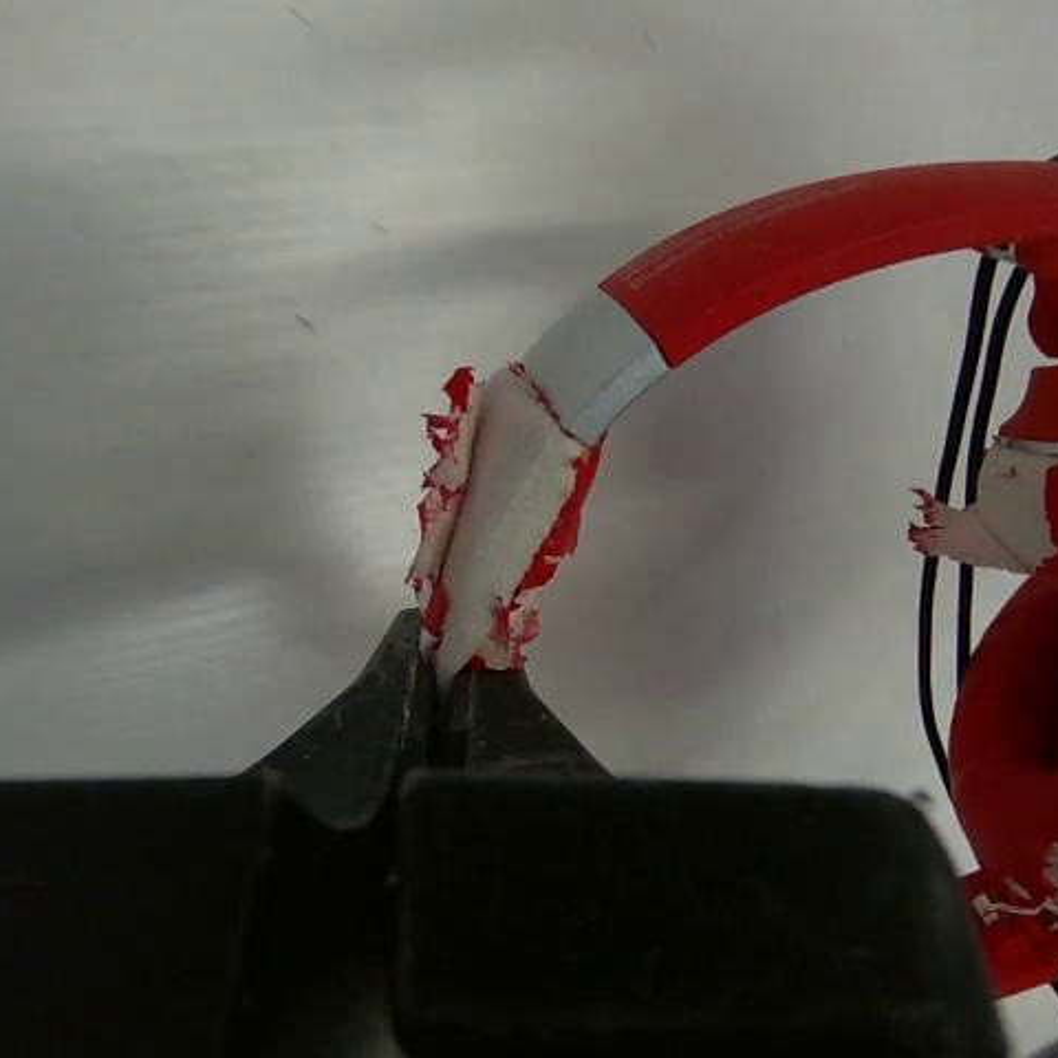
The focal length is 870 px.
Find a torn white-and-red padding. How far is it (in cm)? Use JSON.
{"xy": [510, 479], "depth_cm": 10.9}
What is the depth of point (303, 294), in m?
0.187
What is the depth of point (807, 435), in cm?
25.9
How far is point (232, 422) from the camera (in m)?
0.188
